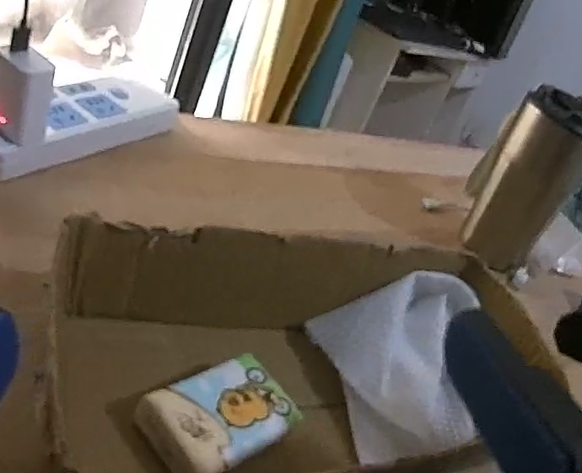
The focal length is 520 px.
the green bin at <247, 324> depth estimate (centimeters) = not in view
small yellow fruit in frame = no
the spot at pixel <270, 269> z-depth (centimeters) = 27.5
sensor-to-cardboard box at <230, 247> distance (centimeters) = 25.7
